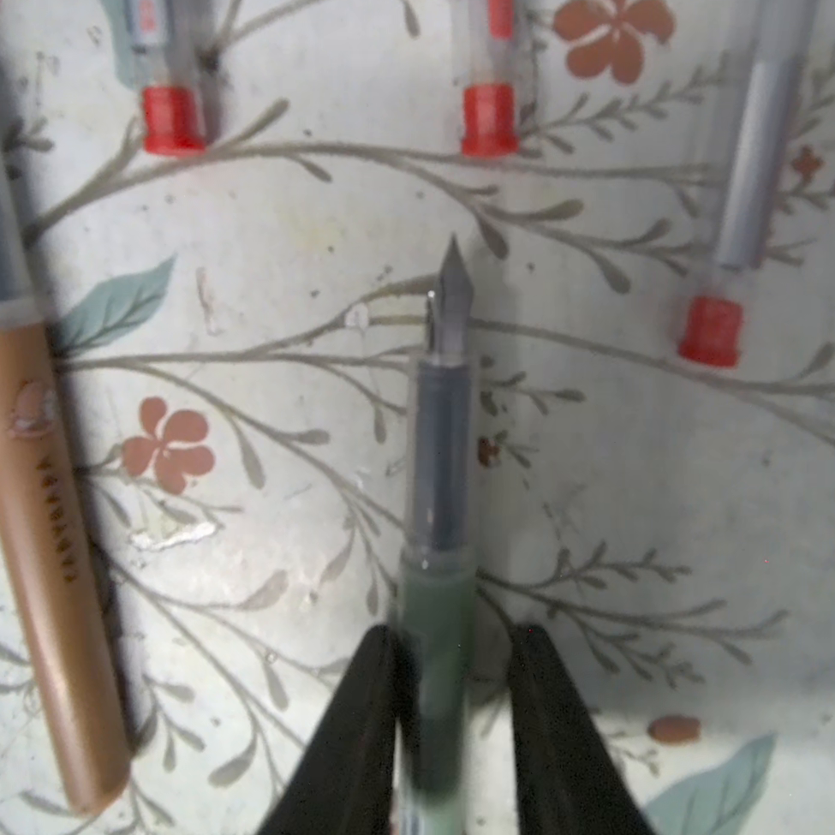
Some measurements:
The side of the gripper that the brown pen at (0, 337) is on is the left.
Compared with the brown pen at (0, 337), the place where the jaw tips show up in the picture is lower.
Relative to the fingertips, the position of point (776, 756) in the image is lower.
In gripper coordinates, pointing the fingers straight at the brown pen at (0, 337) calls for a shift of 6.8 cm left and 5.0 cm up.
